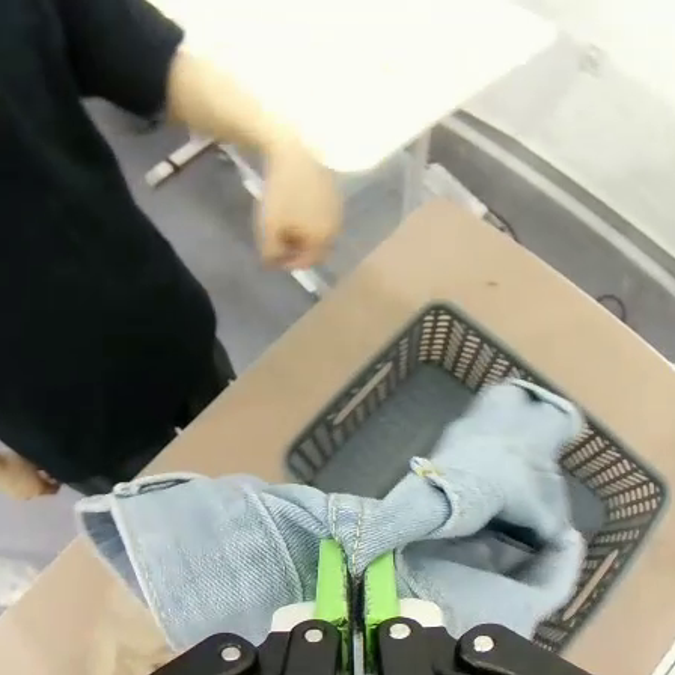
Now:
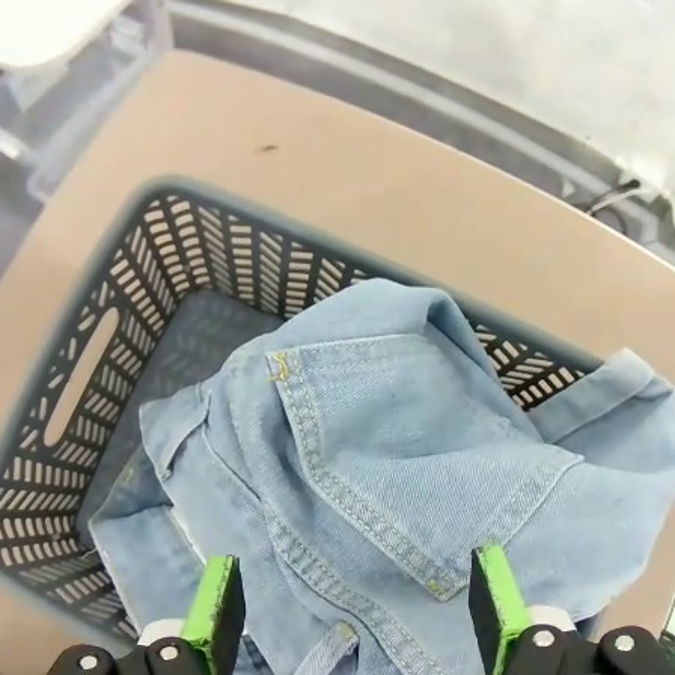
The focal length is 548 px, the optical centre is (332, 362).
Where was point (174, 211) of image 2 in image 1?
[439, 318]
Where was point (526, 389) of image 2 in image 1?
[604, 469]
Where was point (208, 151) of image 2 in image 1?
[453, 276]
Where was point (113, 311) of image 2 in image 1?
[390, 363]
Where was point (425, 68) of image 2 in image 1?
[618, 212]
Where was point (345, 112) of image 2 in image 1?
[543, 272]
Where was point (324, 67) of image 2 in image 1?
[534, 191]
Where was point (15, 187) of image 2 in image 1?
[253, 223]
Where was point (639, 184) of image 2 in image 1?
out of view
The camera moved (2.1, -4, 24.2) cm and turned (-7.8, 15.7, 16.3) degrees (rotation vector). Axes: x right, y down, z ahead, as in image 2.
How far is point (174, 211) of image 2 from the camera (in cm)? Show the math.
Same point in image 1: (439, 318)
Lens distortion: too large to triangulate
Depth ~ 27.9 cm
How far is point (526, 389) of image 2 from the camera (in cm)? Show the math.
Same point in image 1: (604, 469)
Lens distortion: too large to triangulate
Depth ~ 31.2 cm
